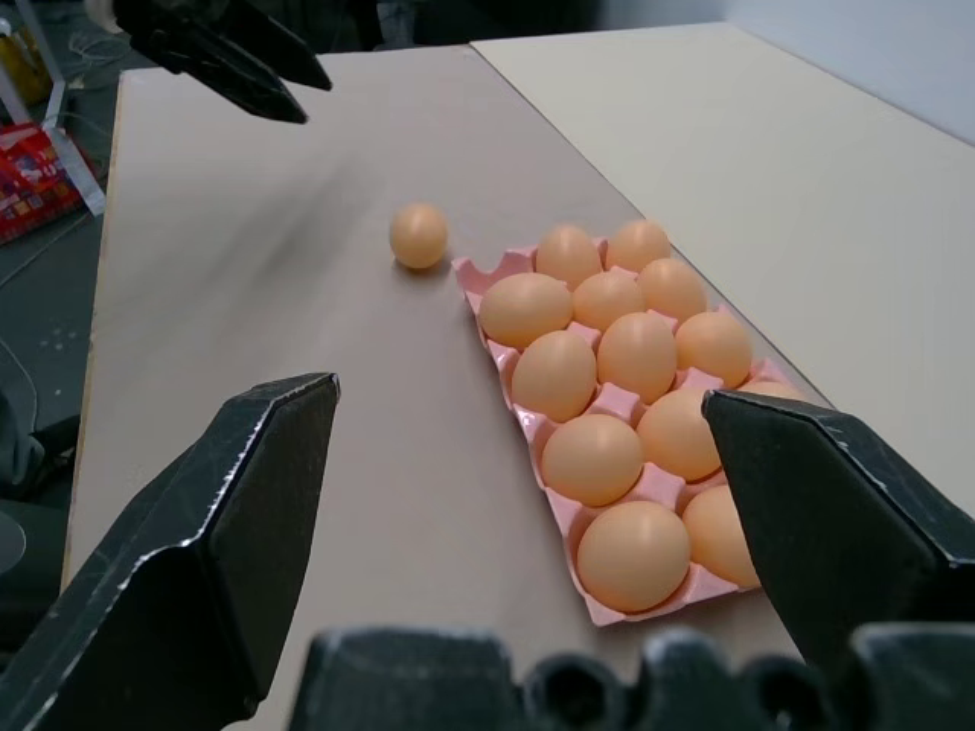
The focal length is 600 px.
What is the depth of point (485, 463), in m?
0.30
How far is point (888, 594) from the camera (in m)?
0.06
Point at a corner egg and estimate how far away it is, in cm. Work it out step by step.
Location: (526, 305)
Opposite edges: (483, 328), (564, 287)
Size in pixels = √((564 - 483)² + (328 - 287)²) = 91 px
True size ≈ 5.1 cm
Distance = focal length · true size / size in pixels = 600 · 5.1 / 91 = 33.6 cm
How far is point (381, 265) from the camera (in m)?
0.41
